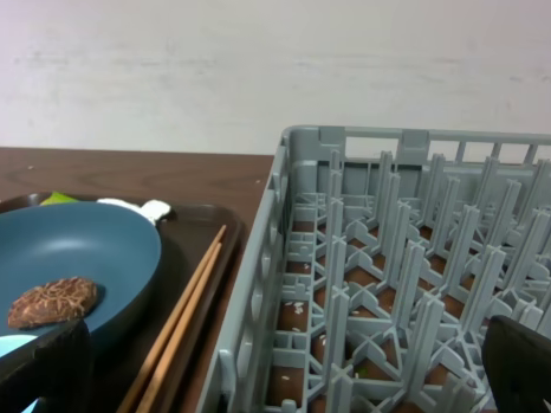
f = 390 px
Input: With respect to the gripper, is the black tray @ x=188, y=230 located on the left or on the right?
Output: left
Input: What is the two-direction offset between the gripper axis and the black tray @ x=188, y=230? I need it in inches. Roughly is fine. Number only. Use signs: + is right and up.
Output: [-4, -5]
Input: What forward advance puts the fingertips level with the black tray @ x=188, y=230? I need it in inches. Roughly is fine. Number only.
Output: 12
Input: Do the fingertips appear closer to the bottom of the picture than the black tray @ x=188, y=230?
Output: yes
